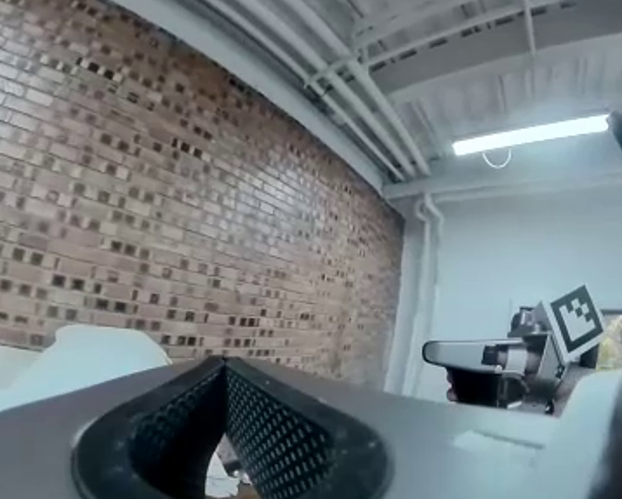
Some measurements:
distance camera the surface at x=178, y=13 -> Approximately 39.2 inches.
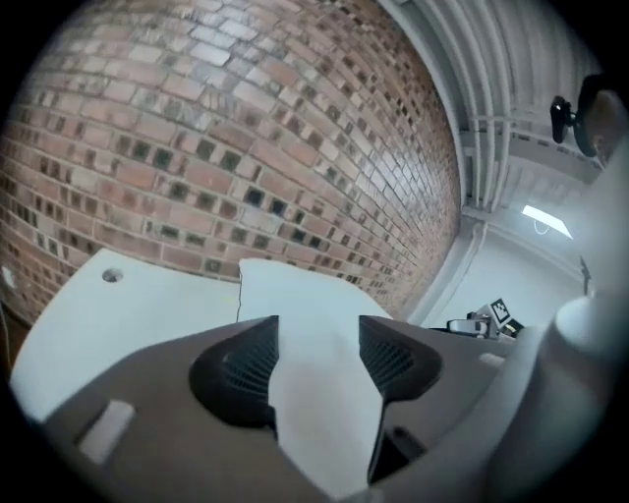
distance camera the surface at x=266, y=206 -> Approximately 16.1 inches.
